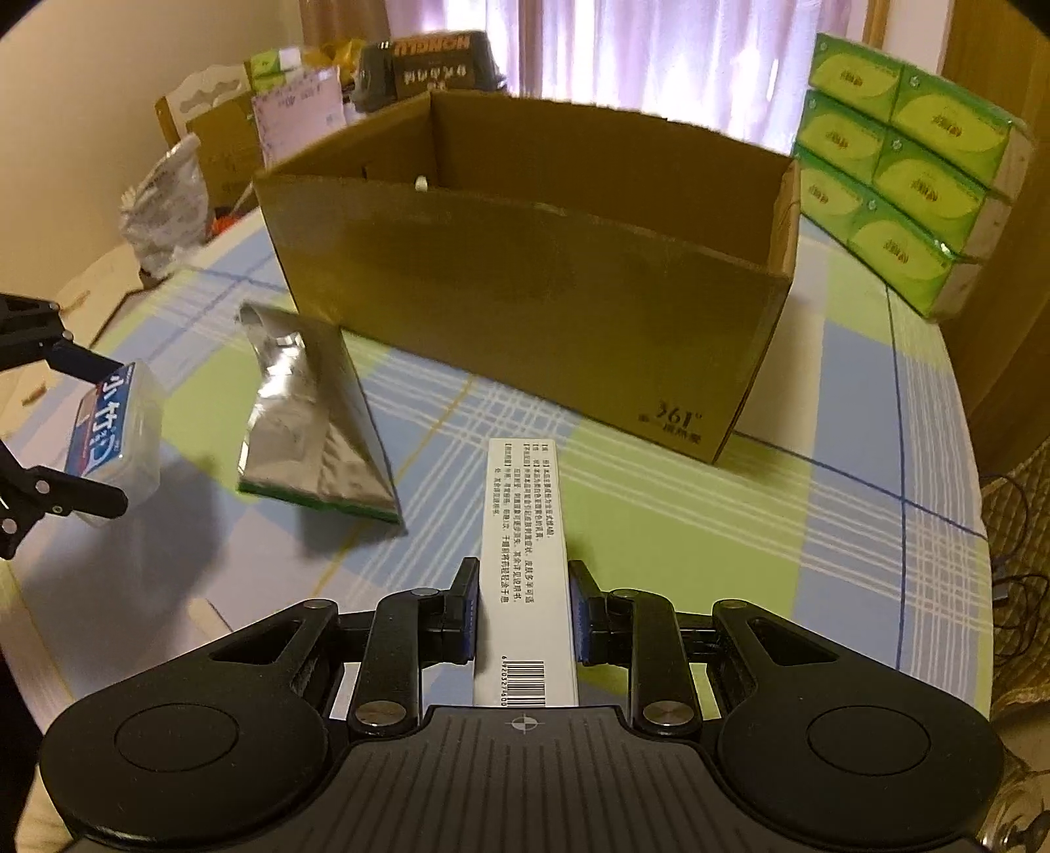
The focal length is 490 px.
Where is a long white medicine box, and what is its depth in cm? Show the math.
Position in the image: (525, 558)
Edges: (480, 572), (567, 572)
Apparent size = 567 − 480 = 87 px
Physical size ≈ 2.2 cm
Distance from the camera = focal length × physical size / apparent size = 490 × 2.2 / 87 = 12.4 cm
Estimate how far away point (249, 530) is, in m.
0.24
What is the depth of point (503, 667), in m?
0.10
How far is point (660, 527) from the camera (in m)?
0.25
